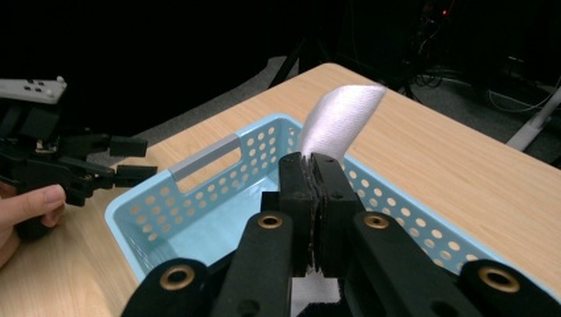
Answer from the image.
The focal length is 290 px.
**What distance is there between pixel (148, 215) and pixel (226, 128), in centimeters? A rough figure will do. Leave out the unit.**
21

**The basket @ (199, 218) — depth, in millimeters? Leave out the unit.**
327

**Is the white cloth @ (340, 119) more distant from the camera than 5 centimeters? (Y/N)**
Y

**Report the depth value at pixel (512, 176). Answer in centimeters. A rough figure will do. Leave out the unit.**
38

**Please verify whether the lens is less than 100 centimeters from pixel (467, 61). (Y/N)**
N

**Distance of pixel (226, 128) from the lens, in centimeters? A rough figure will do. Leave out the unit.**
45

